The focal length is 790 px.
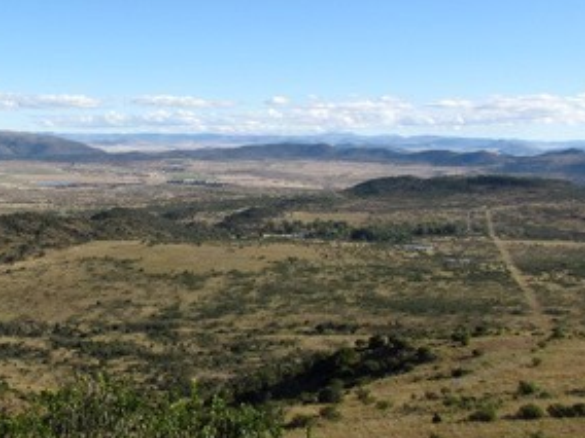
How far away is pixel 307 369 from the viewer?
6690cm

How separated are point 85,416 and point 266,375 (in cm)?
5298

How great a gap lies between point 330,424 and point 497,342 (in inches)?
1002

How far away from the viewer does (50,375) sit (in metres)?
75.0

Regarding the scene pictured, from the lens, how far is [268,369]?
7634cm

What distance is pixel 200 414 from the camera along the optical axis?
17.2 meters

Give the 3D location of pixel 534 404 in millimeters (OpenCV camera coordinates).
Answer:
(13534, 10668, 47520)

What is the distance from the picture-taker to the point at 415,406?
49.5 m

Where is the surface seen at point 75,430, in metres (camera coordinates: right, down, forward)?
(-4.63, 4.54, 16.20)

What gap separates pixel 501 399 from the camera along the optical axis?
49292 mm

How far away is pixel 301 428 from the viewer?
45472 millimetres

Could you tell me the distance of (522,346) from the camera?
2542 inches

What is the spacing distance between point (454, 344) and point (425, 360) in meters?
6.37

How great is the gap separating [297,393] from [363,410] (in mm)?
11588

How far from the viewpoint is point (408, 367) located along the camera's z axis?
6161 centimetres

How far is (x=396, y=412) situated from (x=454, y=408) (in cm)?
330

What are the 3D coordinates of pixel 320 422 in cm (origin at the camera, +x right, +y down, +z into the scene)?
(145, 1167, 4546)
